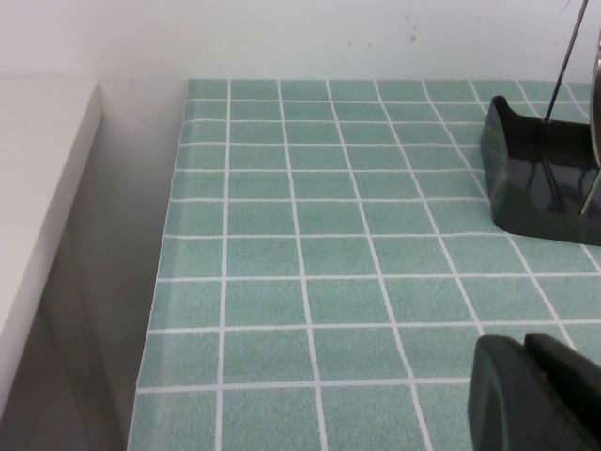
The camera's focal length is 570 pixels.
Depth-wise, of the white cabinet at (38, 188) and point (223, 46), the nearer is the white cabinet at (38, 188).
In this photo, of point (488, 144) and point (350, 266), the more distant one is point (488, 144).
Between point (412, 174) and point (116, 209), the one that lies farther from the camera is point (116, 209).
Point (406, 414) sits 11.4 inches from the camera.
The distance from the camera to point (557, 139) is 20.4 inches.
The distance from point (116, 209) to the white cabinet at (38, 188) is 10.1 inches.
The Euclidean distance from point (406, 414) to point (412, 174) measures 9.2 inches.
